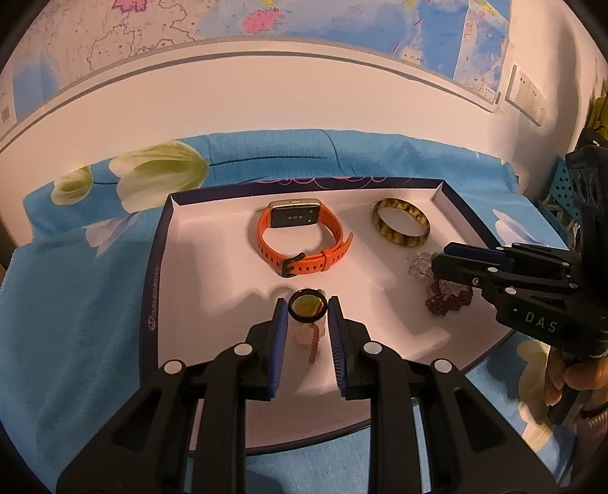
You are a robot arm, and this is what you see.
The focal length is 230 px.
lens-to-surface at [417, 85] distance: 9.3 inches
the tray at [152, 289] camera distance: 4.7 inches
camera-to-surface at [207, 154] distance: 8.9 inches
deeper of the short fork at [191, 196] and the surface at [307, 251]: Not in this picture
